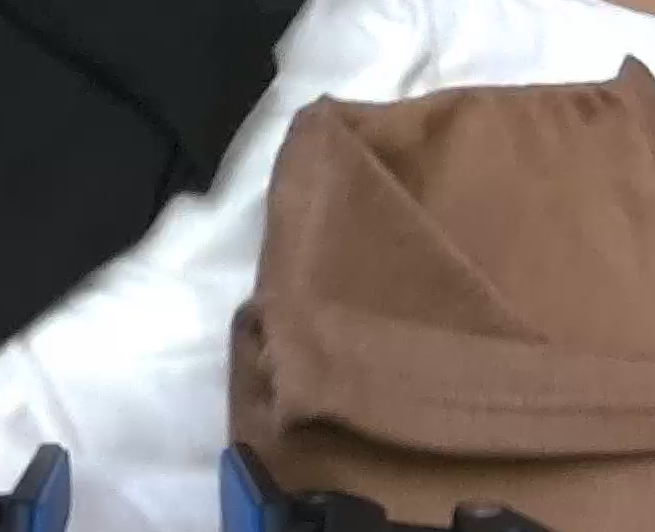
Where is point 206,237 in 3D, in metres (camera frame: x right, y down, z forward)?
(-0.035, -0.008, 0.215)

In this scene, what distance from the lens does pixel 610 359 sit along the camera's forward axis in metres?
0.239

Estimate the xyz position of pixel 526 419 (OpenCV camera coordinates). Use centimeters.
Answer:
(6.1, 4.4, 21.3)

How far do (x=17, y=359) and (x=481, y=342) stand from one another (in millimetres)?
131

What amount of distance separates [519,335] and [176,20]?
138 millimetres

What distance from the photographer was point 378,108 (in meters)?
0.231

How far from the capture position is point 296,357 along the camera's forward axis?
0.589ft

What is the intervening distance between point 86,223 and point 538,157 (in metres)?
0.166

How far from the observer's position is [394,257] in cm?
20.8

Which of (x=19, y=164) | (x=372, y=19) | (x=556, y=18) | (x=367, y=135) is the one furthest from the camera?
(x=556, y=18)

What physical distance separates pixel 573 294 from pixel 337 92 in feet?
0.355

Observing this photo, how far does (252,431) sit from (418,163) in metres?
0.104

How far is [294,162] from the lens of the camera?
198mm

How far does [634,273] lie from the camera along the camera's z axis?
26.7cm

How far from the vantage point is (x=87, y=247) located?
18.9 cm

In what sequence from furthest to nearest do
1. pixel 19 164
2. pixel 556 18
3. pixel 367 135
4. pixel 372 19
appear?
1. pixel 556 18
2. pixel 372 19
3. pixel 367 135
4. pixel 19 164

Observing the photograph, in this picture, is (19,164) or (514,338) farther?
(514,338)

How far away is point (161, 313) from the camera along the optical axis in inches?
7.91

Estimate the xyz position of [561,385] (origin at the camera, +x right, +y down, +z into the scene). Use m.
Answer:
(0.075, 0.036, 0.223)

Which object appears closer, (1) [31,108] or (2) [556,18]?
(1) [31,108]

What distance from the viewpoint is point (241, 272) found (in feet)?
0.713

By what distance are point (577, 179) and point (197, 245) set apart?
5.85 inches

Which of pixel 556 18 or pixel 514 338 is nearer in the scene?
pixel 514 338
